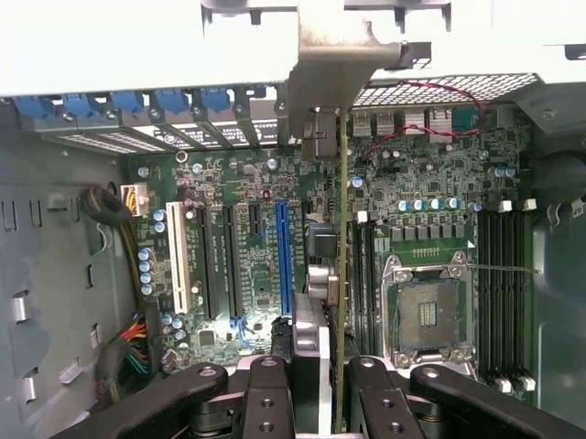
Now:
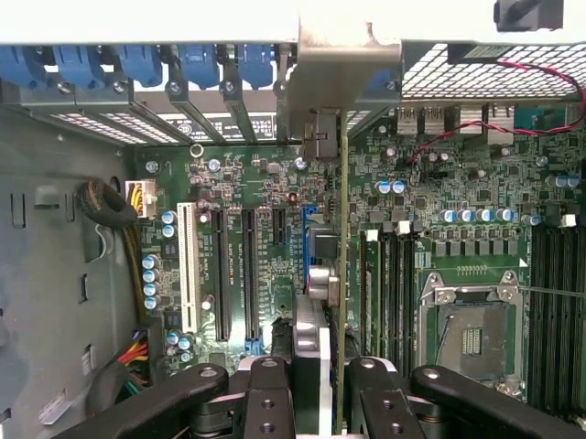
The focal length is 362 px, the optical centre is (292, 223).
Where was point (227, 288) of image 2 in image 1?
[212, 275]
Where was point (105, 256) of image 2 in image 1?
[106, 250]
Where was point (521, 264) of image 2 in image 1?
[469, 245]
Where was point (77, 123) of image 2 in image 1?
[78, 141]
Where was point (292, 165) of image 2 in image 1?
[265, 166]
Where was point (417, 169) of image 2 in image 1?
[374, 166]
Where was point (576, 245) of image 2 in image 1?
[516, 227]
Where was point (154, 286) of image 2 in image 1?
[149, 275]
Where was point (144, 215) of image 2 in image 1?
[138, 214]
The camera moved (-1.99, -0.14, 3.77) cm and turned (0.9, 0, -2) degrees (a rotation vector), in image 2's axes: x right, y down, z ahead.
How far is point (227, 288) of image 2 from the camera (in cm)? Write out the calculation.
In image 1: (212, 275)
Lens distortion: small
With the camera's turn undone = (212, 275) rotated by (-0.9, 0, 2) degrees = (210, 278)
Parallax in x = 210 − 227 = -17 px
Pixels from centre = 210 − 292 = -82 px
Depth = (focal length × move right − pixels from centre × move ahead) / parallax = (362 × (-1.99) − (-82) × 3.77) / (-17) = (-720.38 − (-309.14)) / (-17) = -411.24 / (-17) = 24.2 cm
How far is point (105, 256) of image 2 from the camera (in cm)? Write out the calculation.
In image 1: (106, 250)
Lens distortion: small
With the camera's turn undone = (106, 250) rotated by (-0.9, 0, 2) degrees = (105, 249)
Parallax in y = 249 − 256 = -7 px, too small to triangulate
Depth ≈ 21.2 cm
